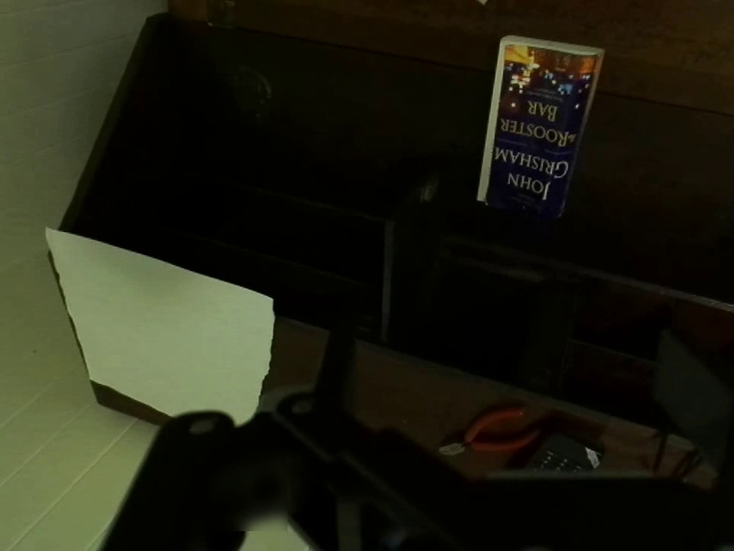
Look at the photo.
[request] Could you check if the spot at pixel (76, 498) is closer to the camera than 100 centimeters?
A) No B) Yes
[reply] B
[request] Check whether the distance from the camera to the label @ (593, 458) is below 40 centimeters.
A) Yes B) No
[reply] B
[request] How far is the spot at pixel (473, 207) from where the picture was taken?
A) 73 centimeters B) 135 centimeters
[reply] A
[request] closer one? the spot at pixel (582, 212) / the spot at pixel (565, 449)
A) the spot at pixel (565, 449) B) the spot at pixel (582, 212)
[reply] A
